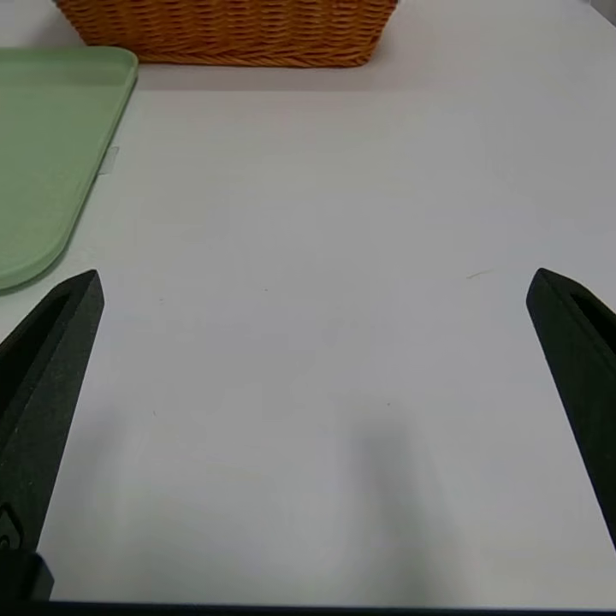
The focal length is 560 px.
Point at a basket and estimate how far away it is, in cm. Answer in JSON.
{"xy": [244, 32], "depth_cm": 40.5}
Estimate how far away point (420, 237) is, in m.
0.280
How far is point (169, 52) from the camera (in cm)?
42.8
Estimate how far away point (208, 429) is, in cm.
20.3
